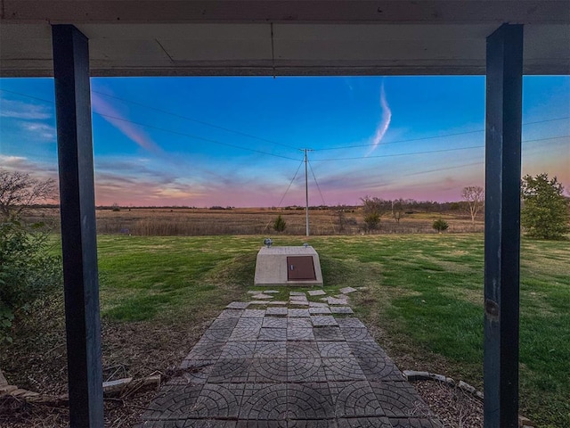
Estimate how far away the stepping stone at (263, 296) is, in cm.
419.9
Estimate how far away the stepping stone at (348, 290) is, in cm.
449.6
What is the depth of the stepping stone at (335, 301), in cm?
392.6
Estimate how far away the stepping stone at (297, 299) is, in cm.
408.8
